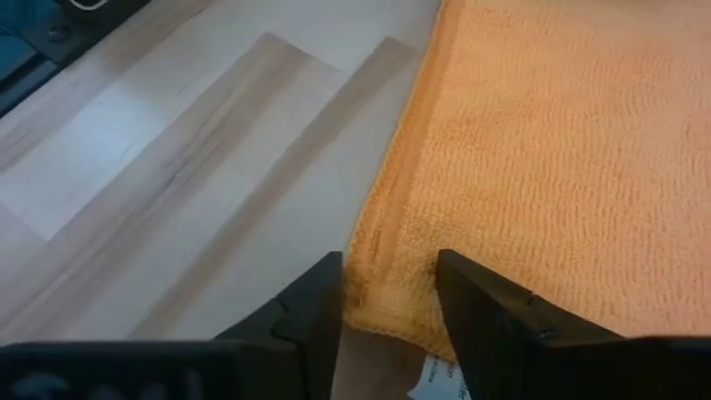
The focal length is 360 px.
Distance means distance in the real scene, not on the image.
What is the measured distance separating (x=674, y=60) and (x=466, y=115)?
88 mm

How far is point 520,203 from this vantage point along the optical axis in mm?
119

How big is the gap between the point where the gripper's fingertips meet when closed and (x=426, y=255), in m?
0.012

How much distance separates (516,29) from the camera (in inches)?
5.88

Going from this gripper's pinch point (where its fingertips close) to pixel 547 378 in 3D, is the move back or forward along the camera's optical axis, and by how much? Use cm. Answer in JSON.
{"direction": "back", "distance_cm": 5.4}

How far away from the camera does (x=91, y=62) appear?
0.140 m

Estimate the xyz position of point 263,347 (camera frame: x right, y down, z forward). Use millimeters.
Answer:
(-10, 16, 40)

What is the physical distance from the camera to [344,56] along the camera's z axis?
0.472 ft

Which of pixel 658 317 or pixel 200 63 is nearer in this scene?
pixel 658 317

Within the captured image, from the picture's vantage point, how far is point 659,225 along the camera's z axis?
0.116m

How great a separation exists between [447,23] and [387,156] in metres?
0.069

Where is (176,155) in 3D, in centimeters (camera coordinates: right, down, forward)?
(-6.3, -1.6, 12.5)

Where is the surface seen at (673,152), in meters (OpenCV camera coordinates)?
(0.112, -0.017, 0.125)

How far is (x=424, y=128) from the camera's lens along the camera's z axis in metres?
0.131

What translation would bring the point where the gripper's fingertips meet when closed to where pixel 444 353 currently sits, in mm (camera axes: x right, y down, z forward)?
(14, 25, -8)

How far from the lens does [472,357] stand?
0.082m

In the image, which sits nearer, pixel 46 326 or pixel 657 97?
pixel 46 326

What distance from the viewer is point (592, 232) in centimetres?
11.5

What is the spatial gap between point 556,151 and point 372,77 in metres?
0.073

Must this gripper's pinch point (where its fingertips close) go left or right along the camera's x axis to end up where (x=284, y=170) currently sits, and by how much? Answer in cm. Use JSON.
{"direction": "left", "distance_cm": 3.5}

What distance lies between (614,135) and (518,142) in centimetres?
3.6

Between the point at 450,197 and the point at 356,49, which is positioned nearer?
the point at 450,197

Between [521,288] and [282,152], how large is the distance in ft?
0.283

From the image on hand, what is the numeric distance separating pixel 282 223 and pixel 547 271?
84 millimetres

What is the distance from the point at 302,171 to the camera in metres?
0.123
